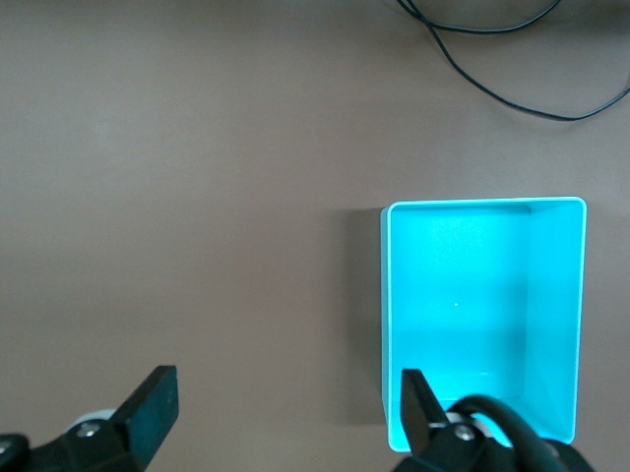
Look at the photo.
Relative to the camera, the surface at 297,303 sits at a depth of 56.0 cm.
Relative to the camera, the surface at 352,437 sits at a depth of 58.0 cm.
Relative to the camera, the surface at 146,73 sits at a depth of 52.7 cm.
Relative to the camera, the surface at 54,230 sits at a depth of 54.6 cm.
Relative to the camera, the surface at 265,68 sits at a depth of 52.8 cm.
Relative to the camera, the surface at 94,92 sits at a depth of 52.9 cm.
